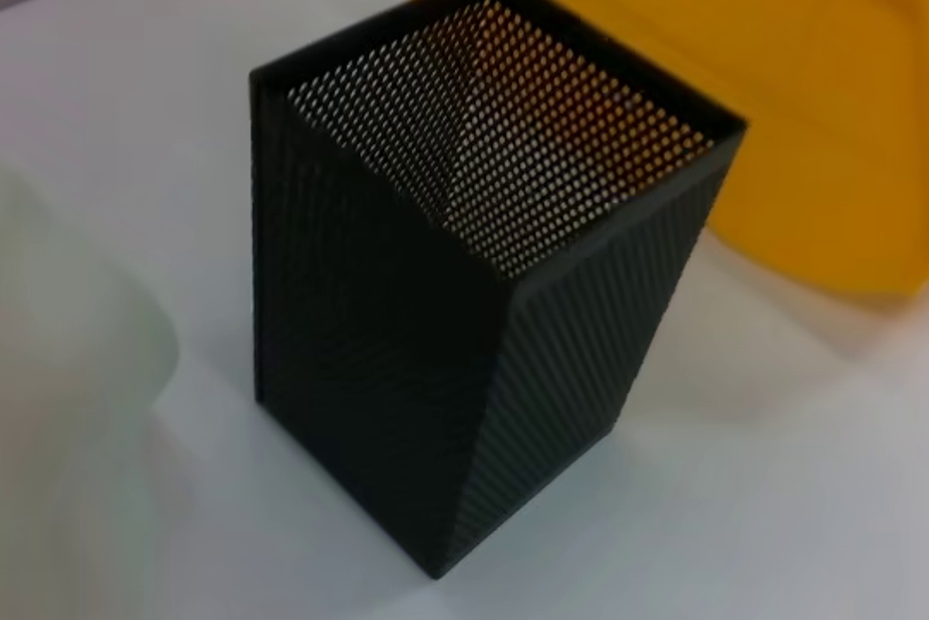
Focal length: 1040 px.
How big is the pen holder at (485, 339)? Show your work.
True size ≈ 12.5 cm
Opposite edges: (308, 449), (577, 18)
Size in the image = √((577 − 308)² + (449 − 18)²) = 508 px
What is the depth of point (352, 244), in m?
0.205
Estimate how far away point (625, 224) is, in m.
0.194
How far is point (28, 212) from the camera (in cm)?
24.9
